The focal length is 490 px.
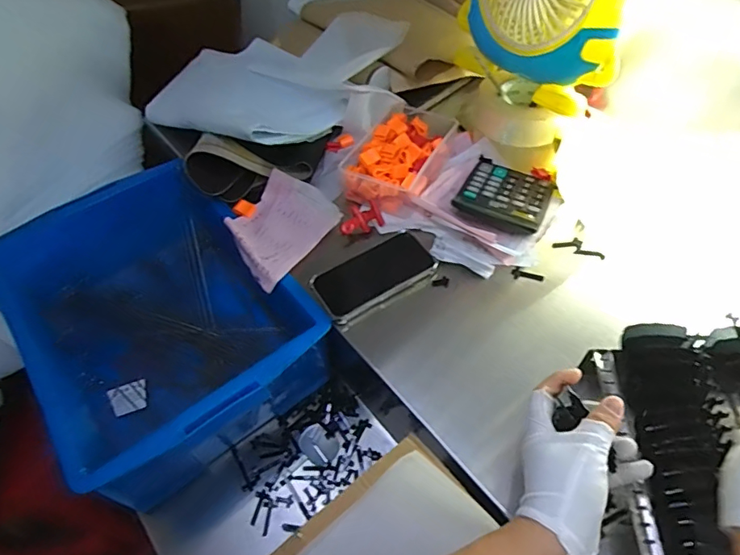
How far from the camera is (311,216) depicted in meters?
0.674

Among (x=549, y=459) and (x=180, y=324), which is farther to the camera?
(x=180, y=324)

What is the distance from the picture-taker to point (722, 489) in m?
0.340

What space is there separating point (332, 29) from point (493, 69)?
0.304 meters

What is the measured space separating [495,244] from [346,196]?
22.5 cm

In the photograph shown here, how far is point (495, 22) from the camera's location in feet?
2.251

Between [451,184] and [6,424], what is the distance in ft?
2.691

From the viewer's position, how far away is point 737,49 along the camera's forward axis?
648 mm

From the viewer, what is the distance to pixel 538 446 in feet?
1.236

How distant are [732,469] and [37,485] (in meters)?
1.069

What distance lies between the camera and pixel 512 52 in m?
0.686

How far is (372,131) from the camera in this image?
28.48 inches

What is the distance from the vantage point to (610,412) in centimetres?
37.3

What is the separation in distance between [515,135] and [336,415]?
466 mm

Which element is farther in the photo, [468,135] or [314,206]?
[468,135]

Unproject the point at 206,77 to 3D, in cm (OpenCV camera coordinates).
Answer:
(-26.4, -32.5, 79.1)

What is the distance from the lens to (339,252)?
66.4cm

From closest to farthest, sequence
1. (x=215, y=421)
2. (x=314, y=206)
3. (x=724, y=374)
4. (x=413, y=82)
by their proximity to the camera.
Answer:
(x=724, y=374) → (x=215, y=421) → (x=314, y=206) → (x=413, y=82)

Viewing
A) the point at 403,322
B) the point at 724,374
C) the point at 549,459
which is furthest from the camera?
the point at 403,322

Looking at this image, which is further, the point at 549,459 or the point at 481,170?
the point at 481,170

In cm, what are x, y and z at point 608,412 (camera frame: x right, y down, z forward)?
(18.3, 10.4, 37.2)

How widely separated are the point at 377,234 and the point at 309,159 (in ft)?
0.511

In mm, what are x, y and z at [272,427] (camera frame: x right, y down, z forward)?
(-130, 201, 652)
